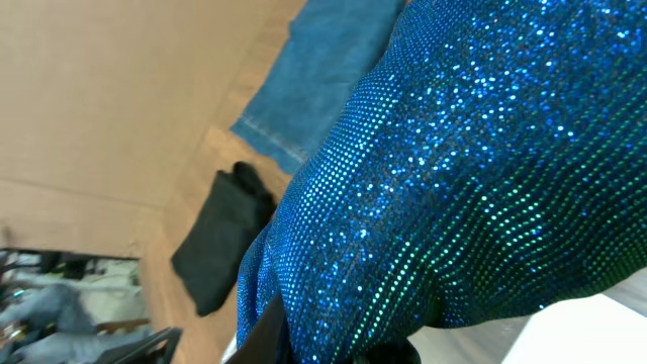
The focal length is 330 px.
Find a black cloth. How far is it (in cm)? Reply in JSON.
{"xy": [237, 211], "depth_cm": 53.5}
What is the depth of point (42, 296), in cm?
186.4
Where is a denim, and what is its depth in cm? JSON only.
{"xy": [340, 28], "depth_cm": 47.7}
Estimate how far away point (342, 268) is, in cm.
7.1
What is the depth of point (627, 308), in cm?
23.7
